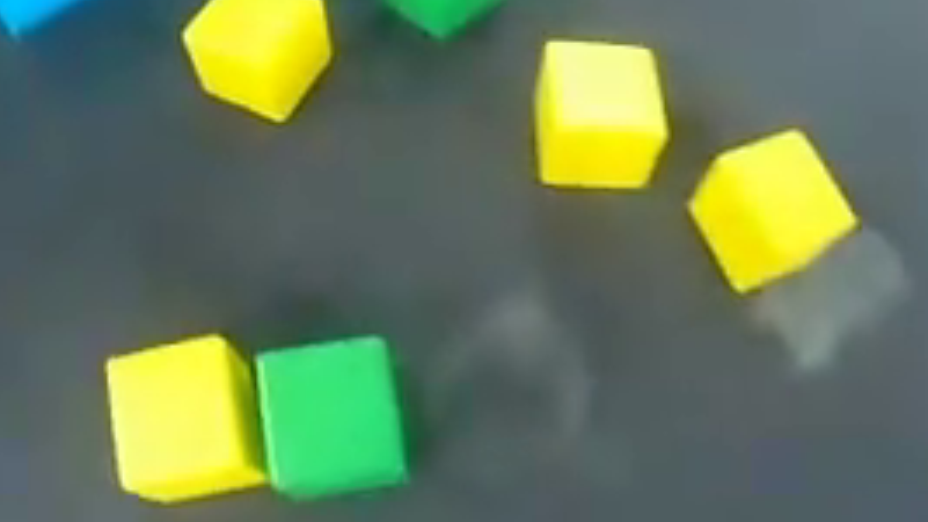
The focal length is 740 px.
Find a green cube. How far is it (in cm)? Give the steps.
Location: (338, 415)
Edge pixels: (320, 342), (343, 497)
Apparent span = sqrt((343 - 320)^2 + (497 - 342)^2) = 157 px
True span: about 3.4 cm
Depth = focal length * true span / apparent span = 740 * 3.4 / 157 = 16.0 cm
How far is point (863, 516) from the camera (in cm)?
17.8
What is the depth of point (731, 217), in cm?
18.3
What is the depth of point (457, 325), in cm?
18.9
